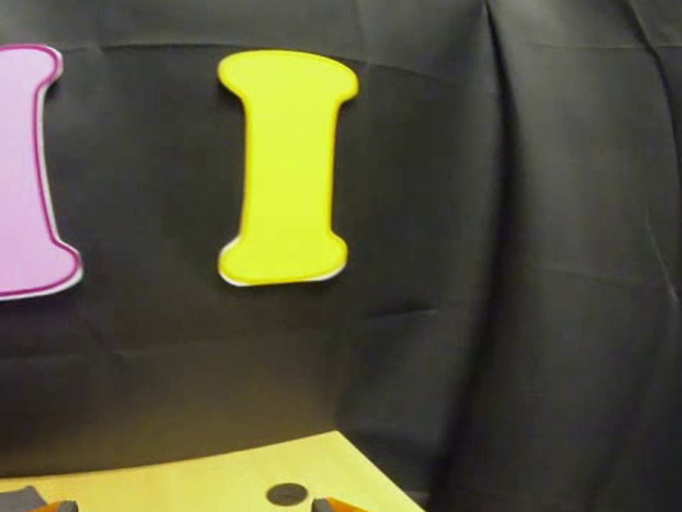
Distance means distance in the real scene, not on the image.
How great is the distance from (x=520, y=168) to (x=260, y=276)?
46.2cm

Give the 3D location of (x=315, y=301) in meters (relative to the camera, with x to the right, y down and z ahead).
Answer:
(-0.032, 0.067, 0.606)

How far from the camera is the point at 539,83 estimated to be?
2.186 feet

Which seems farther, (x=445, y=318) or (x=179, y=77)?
(x=445, y=318)

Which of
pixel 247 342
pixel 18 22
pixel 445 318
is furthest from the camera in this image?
pixel 445 318

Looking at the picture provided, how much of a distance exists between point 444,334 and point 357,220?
0.29 meters

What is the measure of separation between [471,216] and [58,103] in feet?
1.96

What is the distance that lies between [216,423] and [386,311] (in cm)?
30.5

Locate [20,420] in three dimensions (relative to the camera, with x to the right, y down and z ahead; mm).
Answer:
(-382, 229, 434)

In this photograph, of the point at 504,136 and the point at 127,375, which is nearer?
the point at 127,375

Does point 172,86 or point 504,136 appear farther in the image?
point 504,136

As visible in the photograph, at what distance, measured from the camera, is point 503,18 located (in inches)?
26.42

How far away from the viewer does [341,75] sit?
0.53 meters

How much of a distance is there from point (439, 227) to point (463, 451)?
0.45 metres

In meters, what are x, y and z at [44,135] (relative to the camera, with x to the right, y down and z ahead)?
(-0.274, -0.144, 0.369)

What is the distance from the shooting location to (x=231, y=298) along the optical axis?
0.54 m

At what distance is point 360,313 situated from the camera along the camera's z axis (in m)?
0.66

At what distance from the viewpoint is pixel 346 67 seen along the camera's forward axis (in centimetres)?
53.0

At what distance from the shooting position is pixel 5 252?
37.5 centimetres

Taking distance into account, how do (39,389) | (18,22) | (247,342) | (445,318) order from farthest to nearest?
(445,318)
(247,342)
(39,389)
(18,22)

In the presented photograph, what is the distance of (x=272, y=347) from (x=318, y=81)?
1.253 feet

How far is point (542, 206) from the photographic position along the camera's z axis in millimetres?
694

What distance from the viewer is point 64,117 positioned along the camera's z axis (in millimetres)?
375
